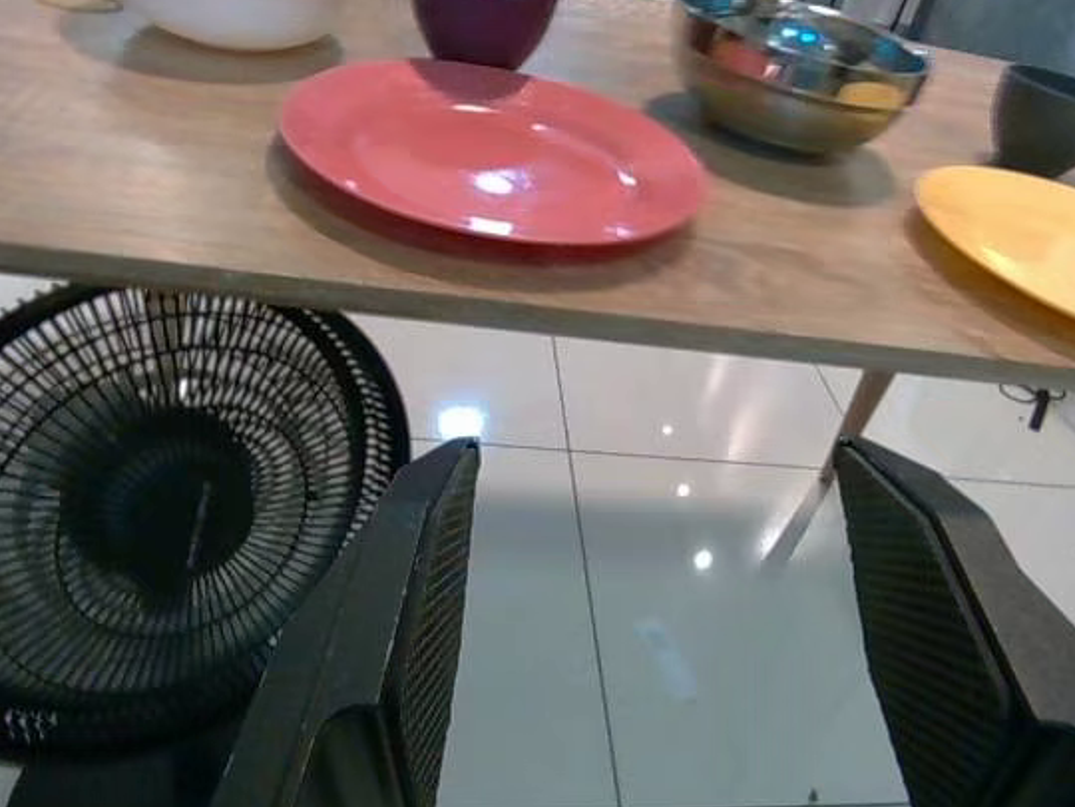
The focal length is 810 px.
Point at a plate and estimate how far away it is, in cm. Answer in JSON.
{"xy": [460, 148], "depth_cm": 44.2}
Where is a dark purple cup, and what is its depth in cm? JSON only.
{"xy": [464, 0], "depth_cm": 48.4}
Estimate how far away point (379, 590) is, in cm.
7.5
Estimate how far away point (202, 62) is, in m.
0.478
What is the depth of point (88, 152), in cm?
37.6
